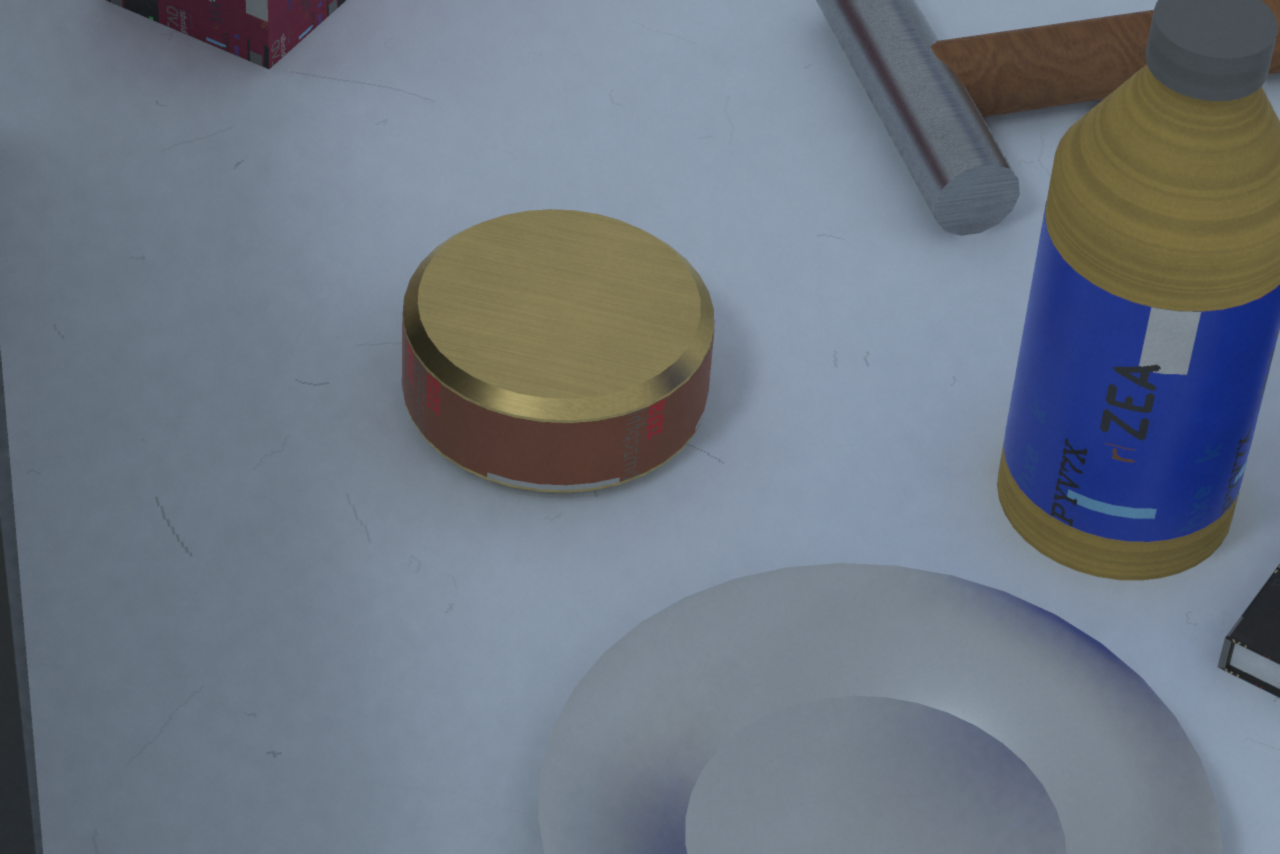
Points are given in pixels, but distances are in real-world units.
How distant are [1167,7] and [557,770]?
23.7 centimetres

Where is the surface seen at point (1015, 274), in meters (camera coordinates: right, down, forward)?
(0.110, -0.045, 1.007)

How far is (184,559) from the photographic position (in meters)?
0.91

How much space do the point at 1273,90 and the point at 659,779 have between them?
0.35 meters

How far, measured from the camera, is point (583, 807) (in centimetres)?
83.6

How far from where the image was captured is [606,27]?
1.08 metres

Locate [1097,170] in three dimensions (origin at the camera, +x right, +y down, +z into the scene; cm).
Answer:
(11.3, -6.3, 84.9)

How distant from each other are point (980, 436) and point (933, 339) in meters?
0.04

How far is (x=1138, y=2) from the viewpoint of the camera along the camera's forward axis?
1.11 m

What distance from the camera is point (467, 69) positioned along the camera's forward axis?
1062 millimetres

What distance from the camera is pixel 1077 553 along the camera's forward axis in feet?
3.01

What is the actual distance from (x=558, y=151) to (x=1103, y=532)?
0.22 metres

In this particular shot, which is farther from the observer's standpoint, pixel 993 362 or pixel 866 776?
pixel 993 362

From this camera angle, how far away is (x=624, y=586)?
2.980 feet

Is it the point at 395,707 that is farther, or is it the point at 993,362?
the point at 993,362

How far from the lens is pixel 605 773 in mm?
846

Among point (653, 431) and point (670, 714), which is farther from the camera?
point (653, 431)
